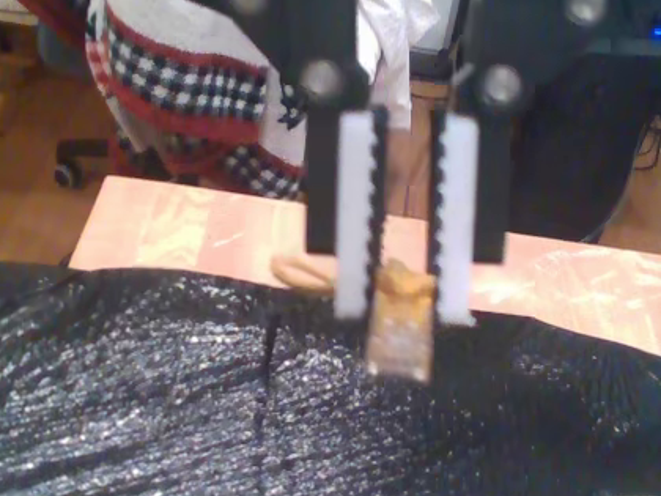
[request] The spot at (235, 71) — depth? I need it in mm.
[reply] 1113mm
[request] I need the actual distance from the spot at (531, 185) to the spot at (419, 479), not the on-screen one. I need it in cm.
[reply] 127.9cm
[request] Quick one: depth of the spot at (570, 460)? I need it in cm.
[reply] 50.0cm
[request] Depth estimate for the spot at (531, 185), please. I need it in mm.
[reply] 1697mm
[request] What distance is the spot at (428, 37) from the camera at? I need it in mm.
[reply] 2217mm
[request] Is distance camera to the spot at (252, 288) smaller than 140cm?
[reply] yes
